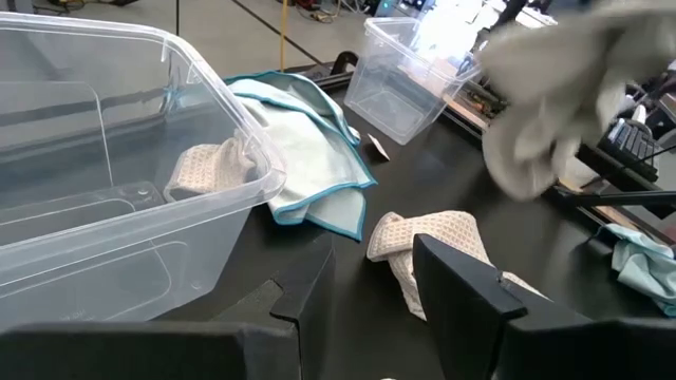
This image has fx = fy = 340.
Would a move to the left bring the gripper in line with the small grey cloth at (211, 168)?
yes
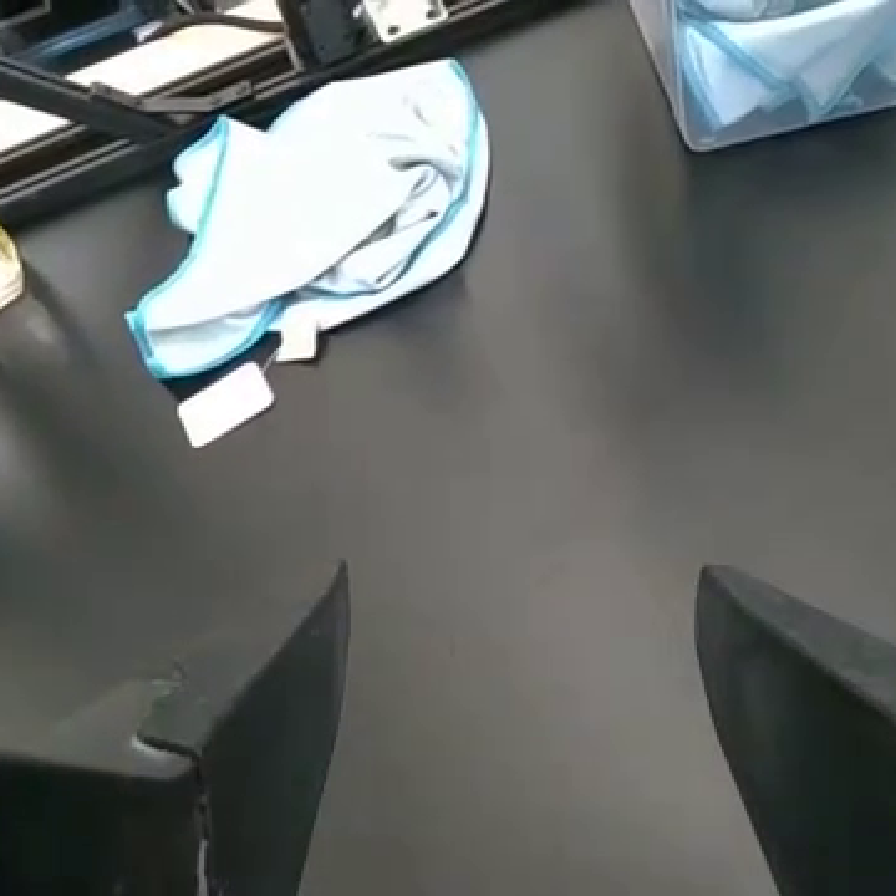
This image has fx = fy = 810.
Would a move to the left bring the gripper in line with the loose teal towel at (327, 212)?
yes
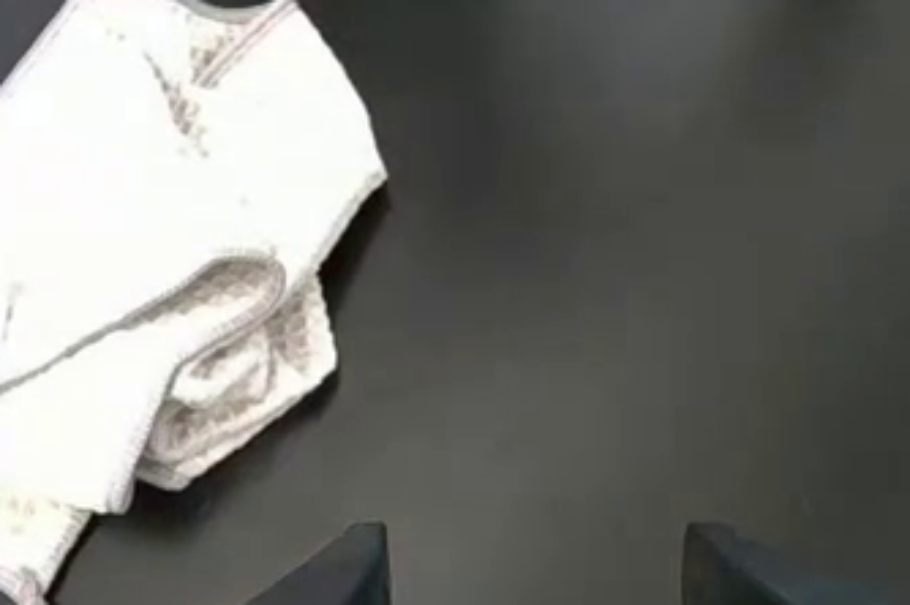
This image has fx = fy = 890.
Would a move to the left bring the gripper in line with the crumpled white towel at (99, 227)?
yes
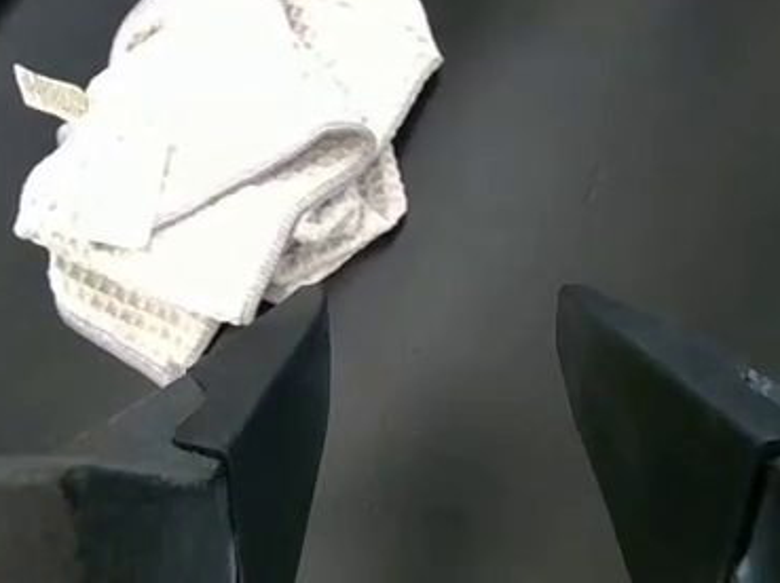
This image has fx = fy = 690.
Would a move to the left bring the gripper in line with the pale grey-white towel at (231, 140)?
yes
